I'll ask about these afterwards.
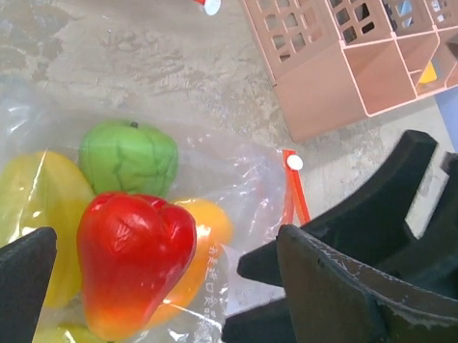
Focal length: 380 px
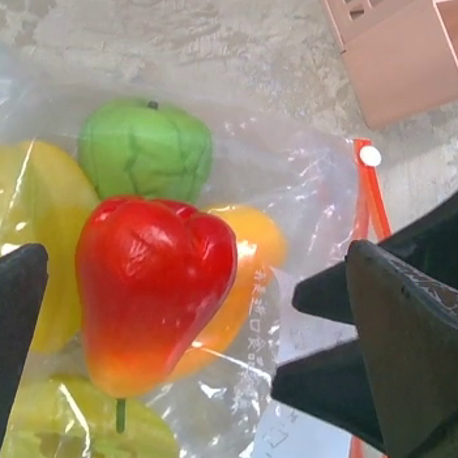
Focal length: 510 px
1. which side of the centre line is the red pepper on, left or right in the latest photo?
Left.
